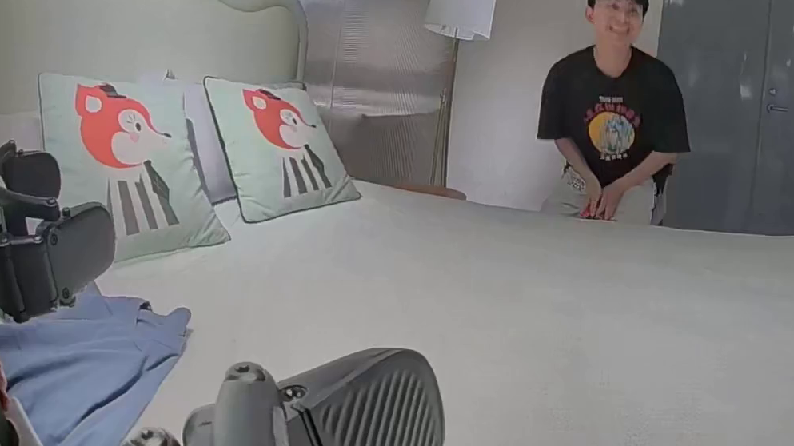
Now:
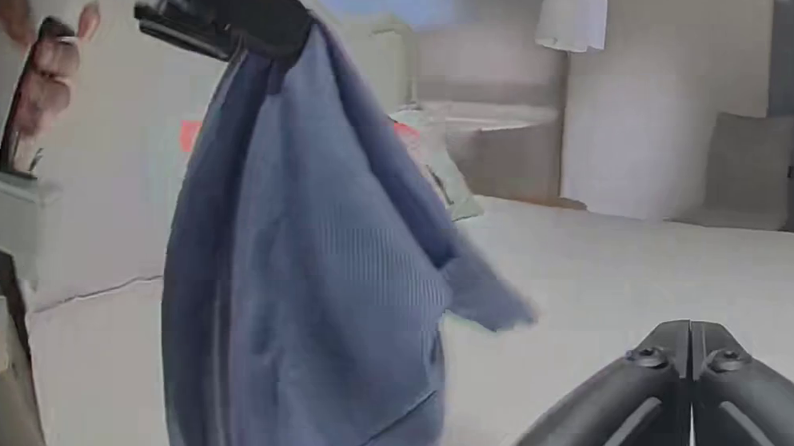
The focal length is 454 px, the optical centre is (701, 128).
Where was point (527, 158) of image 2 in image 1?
[410, 146]
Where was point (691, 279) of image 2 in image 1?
[558, 267]
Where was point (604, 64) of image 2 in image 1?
[493, 54]
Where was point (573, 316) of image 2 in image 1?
[439, 299]
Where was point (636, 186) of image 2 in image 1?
[518, 180]
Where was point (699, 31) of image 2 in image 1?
[589, 27]
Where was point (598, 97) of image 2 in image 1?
[484, 88]
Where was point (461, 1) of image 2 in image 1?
out of view
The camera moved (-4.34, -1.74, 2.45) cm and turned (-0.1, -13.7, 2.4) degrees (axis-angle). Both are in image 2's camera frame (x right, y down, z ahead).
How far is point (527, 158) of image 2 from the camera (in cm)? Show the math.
In image 1: (410, 146)
Lens distortion: too large to triangulate
Depth ≈ 261.8 cm
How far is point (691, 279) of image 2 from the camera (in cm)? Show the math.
In image 1: (558, 267)
Lens distortion: too large to triangulate
Depth ≈ 89.5 cm
